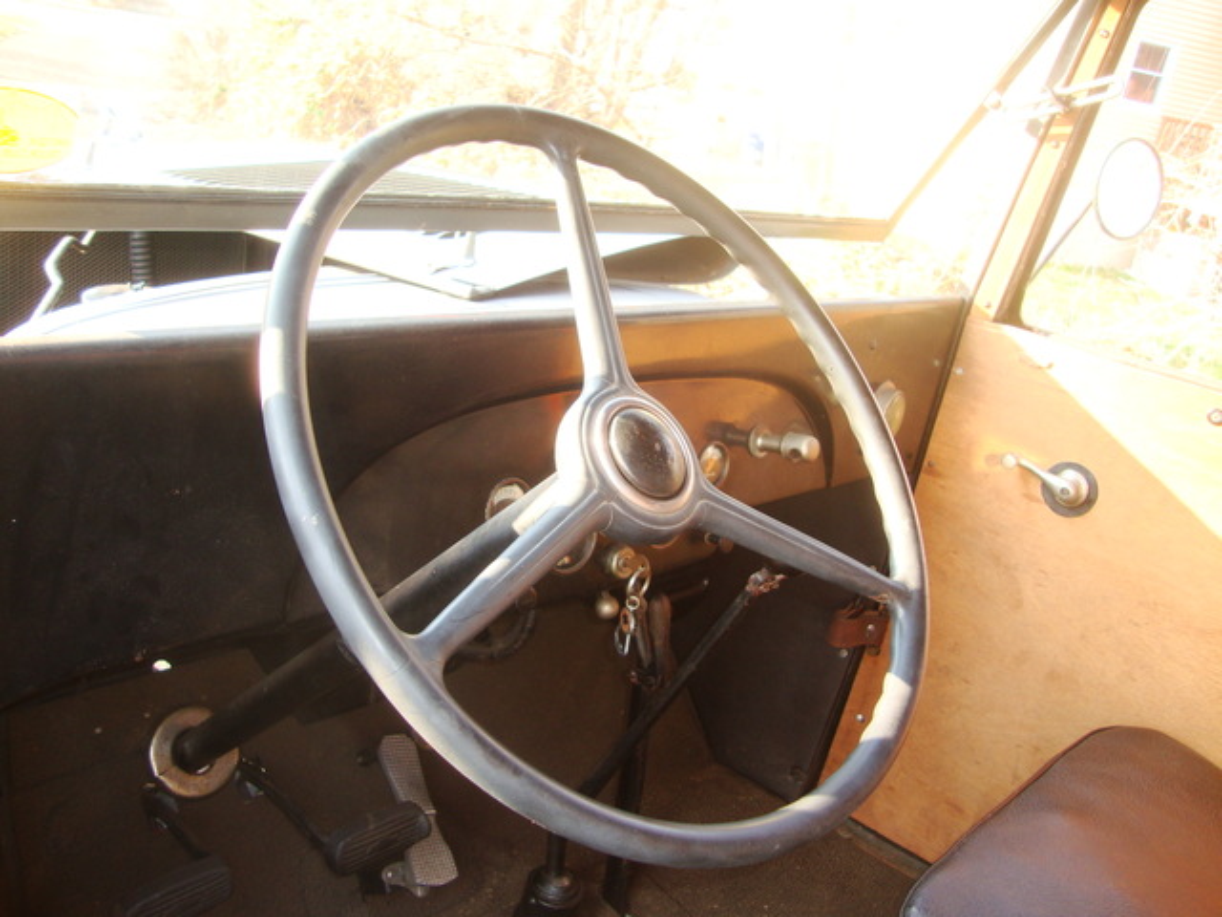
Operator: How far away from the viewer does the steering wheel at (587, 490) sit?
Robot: The camera sees the steering wheel at (587, 490) at a depth of 79.0 cm.
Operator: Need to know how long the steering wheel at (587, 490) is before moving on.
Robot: The actual length of the steering wheel at (587, 490) is close to 43.7 cm.
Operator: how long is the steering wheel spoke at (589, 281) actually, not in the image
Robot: End to end, the steering wheel spoke at (589, 281) spans about 13.6 cm.
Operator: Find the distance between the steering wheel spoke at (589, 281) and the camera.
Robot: Judging by eye, the steering wheel spoke at (589, 281) is 85.1 cm from the camera.
